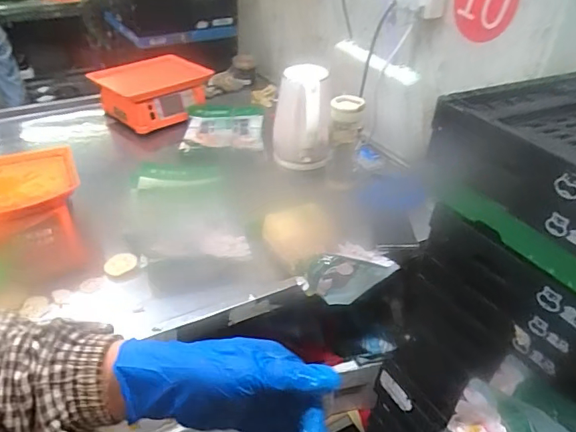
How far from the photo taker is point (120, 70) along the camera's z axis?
62.63 inches

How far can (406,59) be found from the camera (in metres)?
1.136

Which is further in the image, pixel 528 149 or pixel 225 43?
pixel 225 43

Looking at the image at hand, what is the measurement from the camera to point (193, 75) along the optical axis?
147.7 centimetres

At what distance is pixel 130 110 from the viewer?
1394 millimetres

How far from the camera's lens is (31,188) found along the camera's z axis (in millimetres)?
913

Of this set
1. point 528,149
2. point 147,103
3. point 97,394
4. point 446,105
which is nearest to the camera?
point 97,394

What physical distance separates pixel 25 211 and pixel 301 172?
668 millimetres

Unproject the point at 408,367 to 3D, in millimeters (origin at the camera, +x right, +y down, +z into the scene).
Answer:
(194, 245, 751)

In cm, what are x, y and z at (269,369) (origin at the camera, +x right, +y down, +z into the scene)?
(-1.3, 10.5, 31.2)

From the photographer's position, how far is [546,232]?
1.540ft

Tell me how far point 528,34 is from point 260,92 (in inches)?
37.72

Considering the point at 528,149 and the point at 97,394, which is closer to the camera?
the point at 97,394

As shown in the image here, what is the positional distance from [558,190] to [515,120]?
11.1 centimetres

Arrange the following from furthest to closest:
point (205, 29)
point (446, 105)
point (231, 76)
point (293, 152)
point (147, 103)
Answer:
point (205, 29)
point (231, 76)
point (147, 103)
point (293, 152)
point (446, 105)

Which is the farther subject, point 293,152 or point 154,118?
point 154,118

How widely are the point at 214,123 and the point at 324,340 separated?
28.19 inches

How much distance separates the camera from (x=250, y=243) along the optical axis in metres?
0.891

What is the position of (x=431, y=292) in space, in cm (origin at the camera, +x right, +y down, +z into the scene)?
(20.3, 10.9, 66.7)

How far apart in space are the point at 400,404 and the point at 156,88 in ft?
3.960

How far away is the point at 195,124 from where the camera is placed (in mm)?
1444

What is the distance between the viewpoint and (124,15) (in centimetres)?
234.3

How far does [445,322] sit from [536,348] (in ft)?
0.470
